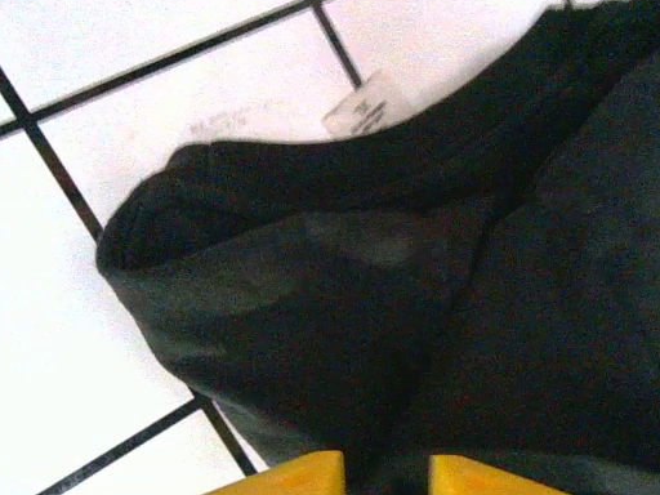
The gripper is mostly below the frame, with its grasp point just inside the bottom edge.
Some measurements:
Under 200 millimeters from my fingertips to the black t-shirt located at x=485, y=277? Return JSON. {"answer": true}
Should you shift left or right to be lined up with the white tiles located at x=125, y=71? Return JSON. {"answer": "left"}
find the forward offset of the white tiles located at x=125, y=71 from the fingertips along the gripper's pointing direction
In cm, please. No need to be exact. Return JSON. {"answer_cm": 10}
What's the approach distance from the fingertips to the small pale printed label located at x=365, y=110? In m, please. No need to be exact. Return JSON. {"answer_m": 0.12}
